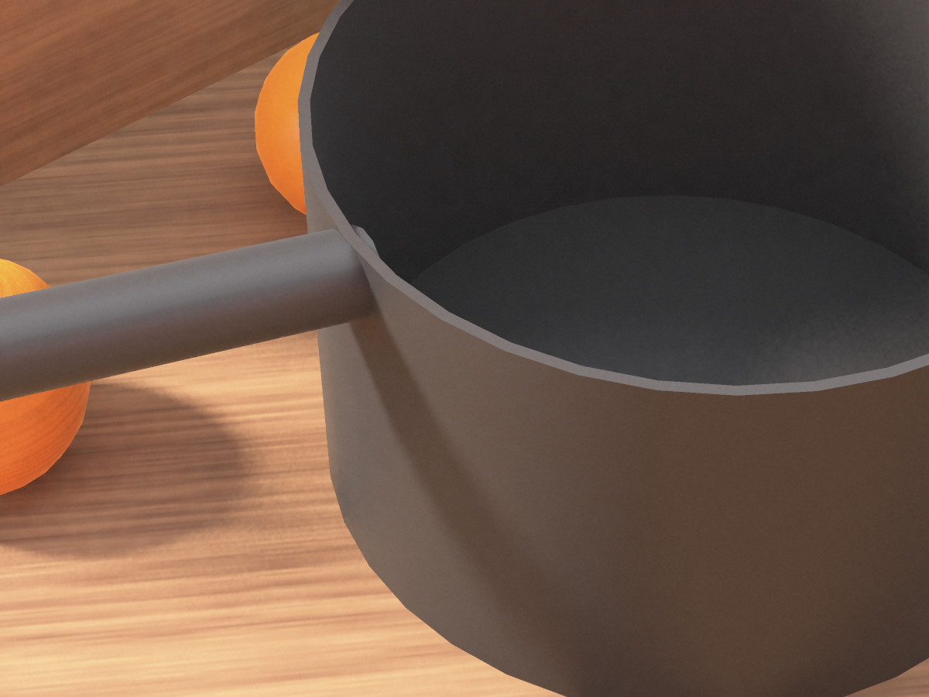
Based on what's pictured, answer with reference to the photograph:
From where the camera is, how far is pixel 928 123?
29.08 inches

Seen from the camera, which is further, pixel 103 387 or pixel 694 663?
pixel 103 387

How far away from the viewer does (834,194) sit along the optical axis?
777 millimetres

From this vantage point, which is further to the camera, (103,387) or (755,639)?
(103,387)

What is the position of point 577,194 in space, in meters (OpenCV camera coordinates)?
(0.033, -0.045, 0.788)

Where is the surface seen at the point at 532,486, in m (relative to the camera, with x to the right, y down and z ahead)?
(0.015, 0.032, 0.614)

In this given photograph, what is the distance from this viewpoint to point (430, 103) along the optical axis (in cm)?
73.3

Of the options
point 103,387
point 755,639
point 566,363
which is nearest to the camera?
point 566,363

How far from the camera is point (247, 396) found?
0.739m

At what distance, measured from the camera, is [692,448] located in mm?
590

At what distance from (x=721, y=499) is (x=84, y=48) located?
284 millimetres

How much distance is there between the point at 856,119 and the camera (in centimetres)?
75.6

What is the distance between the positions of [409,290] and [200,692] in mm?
129

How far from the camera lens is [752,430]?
585 millimetres

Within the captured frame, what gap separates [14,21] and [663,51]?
186 millimetres

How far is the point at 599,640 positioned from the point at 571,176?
0.183m

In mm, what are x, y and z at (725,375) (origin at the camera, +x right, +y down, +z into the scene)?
(72, 8, 739)

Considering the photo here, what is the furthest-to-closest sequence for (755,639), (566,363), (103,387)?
(103,387), (755,639), (566,363)

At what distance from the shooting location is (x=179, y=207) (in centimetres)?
79.6

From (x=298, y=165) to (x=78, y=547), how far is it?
0.130m

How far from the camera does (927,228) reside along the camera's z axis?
0.759m

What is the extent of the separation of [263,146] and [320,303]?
6.62 inches
